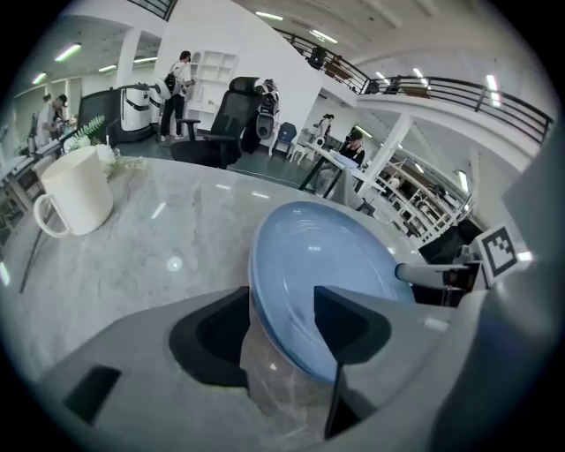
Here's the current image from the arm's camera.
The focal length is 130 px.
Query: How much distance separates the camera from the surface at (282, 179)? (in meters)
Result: 2.214 meters.
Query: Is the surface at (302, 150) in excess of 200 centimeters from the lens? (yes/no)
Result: Yes.
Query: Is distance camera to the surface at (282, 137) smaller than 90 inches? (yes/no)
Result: No.
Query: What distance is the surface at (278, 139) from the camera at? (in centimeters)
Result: 284.1 centimeters.
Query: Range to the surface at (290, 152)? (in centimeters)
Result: 303.8 centimeters.
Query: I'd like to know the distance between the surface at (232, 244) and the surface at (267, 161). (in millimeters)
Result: 2755 millimeters.
